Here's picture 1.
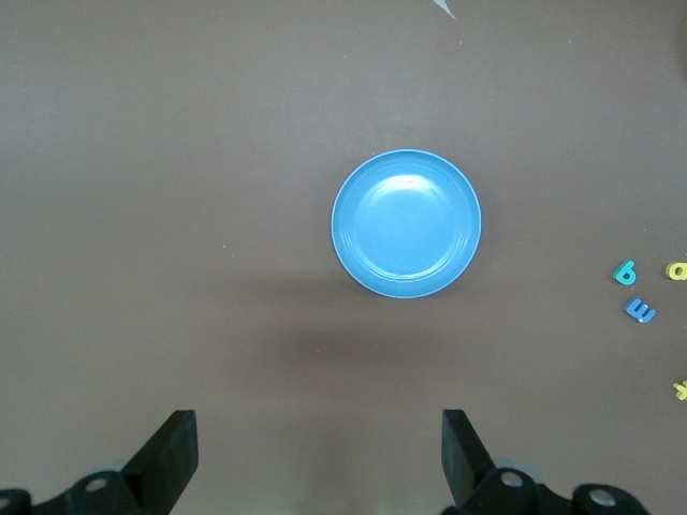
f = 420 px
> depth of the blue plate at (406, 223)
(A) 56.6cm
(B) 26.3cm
A
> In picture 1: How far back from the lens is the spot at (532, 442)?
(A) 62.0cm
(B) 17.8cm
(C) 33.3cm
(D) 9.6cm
A
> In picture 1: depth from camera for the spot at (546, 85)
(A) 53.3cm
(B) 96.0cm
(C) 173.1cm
A
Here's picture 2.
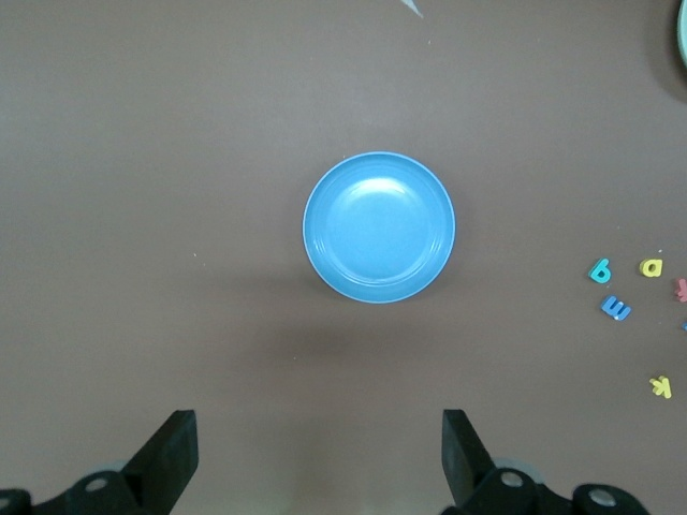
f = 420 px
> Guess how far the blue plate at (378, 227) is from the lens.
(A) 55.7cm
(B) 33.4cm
A
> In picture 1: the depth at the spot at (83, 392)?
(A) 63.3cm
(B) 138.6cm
A
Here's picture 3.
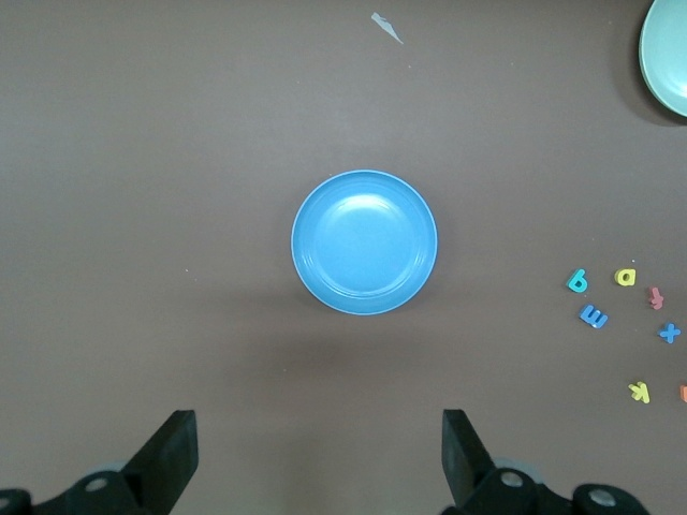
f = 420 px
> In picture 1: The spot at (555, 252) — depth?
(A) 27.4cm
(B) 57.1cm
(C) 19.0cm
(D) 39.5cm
B
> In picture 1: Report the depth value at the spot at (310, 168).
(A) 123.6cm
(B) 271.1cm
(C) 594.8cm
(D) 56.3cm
D
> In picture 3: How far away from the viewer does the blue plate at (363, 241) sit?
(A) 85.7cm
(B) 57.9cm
B
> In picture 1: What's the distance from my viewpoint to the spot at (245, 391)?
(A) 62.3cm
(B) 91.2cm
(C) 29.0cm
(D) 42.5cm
A
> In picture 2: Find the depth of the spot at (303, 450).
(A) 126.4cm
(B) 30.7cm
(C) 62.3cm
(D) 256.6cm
C
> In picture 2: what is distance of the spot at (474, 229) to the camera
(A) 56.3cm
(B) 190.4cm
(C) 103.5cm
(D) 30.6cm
A
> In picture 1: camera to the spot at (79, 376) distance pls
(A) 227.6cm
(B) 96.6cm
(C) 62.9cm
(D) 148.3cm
C
